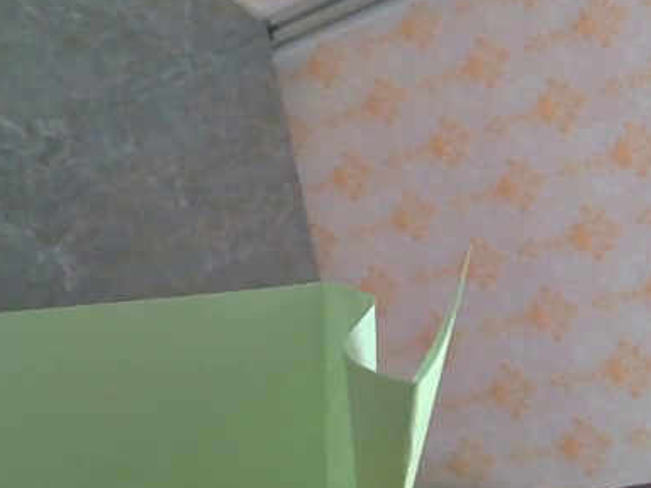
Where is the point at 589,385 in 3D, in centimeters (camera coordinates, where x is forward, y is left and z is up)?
(66.6, -27.3, -14.7)

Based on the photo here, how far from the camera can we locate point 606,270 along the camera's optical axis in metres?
0.671

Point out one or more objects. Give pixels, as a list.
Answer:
- paper [87, 461]

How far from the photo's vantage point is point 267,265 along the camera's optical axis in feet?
2.070

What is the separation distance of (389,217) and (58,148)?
42.0cm

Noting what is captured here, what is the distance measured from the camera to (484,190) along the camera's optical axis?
733 mm

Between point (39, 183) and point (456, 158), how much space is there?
0.467m

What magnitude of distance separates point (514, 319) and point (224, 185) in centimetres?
33.7

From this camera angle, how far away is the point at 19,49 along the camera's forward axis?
432mm

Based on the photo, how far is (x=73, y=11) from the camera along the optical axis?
1.606 feet

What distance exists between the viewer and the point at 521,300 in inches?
27.74

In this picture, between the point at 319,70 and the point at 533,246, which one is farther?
the point at 319,70

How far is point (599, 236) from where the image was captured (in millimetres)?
676

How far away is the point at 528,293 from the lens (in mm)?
702

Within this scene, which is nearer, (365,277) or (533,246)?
(533,246)

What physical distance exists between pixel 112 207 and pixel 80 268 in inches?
2.30

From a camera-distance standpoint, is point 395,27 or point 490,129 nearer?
point 490,129

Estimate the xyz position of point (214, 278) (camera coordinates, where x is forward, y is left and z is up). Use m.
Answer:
(0.550, 0.090, -0.029)
